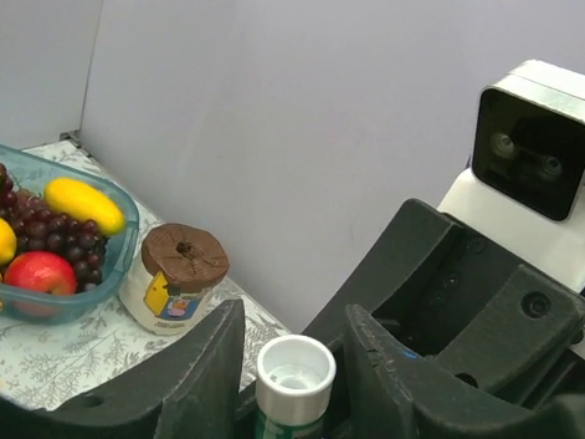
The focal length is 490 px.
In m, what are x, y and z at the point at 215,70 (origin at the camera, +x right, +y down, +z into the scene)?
(-0.114, -0.219, 0.737)

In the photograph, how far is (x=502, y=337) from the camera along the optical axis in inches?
5.52

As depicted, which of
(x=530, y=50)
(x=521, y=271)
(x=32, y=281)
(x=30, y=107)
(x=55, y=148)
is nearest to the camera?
(x=521, y=271)

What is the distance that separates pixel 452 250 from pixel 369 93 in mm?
485

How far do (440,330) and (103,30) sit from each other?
32.72 inches

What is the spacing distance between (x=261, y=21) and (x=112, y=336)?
0.47 meters

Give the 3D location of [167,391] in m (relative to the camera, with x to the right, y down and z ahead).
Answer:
(-0.021, 0.028, 0.079)

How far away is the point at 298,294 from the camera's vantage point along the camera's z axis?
2.556 ft

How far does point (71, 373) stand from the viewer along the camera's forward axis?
1.873 feet

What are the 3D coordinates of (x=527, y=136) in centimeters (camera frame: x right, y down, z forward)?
(7.7, -2.7, 16.0)

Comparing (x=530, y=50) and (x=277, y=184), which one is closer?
(x=530, y=50)

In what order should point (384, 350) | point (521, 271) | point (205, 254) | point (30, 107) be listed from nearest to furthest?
point (384, 350), point (521, 271), point (205, 254), point (30, 107)

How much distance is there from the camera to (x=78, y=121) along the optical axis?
92.7cm

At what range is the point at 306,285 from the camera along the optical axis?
76.8 cm

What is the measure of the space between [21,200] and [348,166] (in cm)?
44.7

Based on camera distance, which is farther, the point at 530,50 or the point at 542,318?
the point at 530,50

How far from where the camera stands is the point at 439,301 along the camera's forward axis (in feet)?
0.56

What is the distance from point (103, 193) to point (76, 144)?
262 millimetres

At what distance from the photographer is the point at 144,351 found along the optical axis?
638mm

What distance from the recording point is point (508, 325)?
14.1cm

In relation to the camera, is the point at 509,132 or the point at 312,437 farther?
the point at 509,132

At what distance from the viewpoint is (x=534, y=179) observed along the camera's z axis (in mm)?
166
